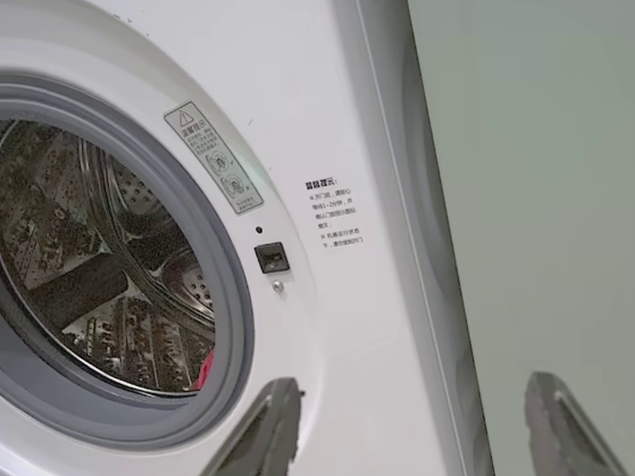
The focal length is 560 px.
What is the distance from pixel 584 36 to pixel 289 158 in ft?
0.637

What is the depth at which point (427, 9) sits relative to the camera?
0.328m

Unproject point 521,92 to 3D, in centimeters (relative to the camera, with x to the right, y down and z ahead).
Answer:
(12.2, -8.7, 32.5)

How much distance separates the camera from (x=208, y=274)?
0.453 m

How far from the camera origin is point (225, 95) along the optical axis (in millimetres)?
380

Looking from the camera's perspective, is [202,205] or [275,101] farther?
[202,205]

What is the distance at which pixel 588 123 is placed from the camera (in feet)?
1.044

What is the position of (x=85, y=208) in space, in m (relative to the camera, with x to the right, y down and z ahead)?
(-0.318, -0.038, 0.836)

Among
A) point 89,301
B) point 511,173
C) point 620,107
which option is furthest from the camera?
point 89,301

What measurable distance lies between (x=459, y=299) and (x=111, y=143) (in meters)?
0.279

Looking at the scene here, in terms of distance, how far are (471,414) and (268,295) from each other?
0.193 meters

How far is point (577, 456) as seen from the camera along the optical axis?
77 mm

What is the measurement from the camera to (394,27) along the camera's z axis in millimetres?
346

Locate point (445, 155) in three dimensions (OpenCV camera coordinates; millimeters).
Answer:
(82, -53, 352)

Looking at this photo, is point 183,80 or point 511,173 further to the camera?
point 183,80

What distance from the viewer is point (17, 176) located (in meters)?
0.656

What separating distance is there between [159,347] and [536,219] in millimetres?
586

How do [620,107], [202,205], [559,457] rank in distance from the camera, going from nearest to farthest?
[559,457] < [620,107] < [202,205]

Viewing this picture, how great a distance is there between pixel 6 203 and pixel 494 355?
53.8 centimetres

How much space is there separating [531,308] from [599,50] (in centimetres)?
16.9

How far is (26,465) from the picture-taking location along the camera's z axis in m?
0.624

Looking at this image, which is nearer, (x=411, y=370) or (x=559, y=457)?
(x=559, y=457)

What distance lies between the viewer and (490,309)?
37.7 cm
